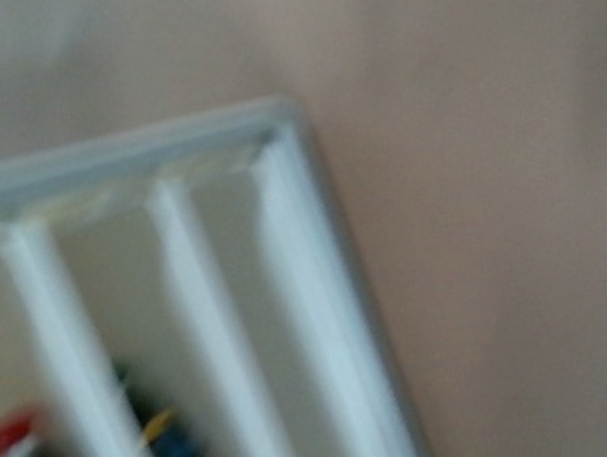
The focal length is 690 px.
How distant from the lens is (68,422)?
0.254 meters

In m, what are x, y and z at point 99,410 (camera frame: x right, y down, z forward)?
(-0.071, 0.064, 0.238)

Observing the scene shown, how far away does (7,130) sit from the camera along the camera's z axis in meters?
0.535

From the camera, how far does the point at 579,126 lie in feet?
0.864

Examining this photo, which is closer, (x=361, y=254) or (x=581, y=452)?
(x=581, y=452)

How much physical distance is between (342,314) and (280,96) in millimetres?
115

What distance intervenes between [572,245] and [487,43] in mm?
88

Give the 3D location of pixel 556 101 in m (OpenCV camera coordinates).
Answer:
(0.098, -0.049, 0.267)

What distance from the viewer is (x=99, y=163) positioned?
0.260m

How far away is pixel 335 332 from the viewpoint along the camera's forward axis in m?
0.339

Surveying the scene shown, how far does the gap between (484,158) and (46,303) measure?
7.18 inches

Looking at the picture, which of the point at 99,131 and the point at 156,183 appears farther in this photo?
the point at 99,131

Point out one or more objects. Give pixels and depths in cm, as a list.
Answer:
- drawers (105, 438): 23.8 cm

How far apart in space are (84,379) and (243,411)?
0.272 feet

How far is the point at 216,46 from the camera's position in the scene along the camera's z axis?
14.71 inches

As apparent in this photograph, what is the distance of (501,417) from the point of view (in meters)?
0.319

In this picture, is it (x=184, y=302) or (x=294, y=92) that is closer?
(x=184, y=302)

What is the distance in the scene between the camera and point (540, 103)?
0.271 meters
